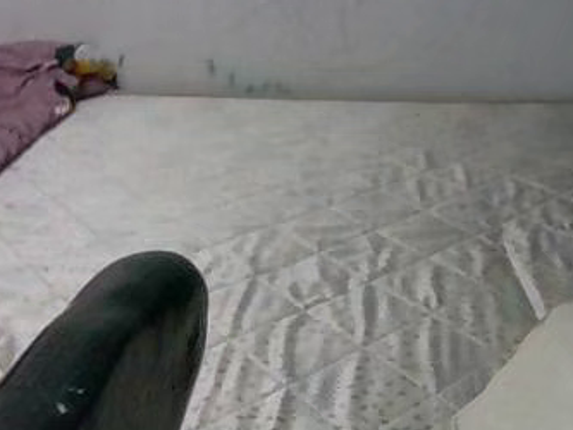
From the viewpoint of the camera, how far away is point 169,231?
97.8 centimetres

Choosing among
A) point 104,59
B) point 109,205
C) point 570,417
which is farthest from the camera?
point 104,59

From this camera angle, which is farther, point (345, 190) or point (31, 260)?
point (345, 190)

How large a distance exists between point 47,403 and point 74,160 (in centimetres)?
119.4

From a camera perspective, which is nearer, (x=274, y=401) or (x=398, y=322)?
(x=274, y=401)

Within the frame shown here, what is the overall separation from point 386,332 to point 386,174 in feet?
1.345

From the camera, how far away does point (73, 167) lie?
118.4 centimetres

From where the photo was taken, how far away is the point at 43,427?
0.065 meters

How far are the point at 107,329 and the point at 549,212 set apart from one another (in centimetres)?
97.5

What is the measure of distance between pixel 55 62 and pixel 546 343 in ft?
4.005

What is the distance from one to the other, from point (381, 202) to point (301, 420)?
1.489ft

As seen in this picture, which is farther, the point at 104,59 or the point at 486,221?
the point at 104,59

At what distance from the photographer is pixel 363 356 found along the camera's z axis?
2.354 feet

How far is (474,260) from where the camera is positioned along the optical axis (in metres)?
0.869

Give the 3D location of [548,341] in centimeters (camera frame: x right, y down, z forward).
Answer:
(19.4, 9.4, 49.8)

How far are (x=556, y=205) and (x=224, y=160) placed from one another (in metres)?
0.535

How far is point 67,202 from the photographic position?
1.076m

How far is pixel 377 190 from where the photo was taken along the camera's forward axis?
1061 mm

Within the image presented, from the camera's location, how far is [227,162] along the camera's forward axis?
1.180 m

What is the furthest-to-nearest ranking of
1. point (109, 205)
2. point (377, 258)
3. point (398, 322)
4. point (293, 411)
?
point (109, 205)
point (377, 258)
point (398, 322)
point (293, 411)

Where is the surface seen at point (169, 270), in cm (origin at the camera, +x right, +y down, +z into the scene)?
(-1.5, 0.8, 9.5)

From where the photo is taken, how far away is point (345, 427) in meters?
0.632

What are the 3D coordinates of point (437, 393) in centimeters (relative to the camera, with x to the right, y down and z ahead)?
(14.7, 17.4, 66.3)
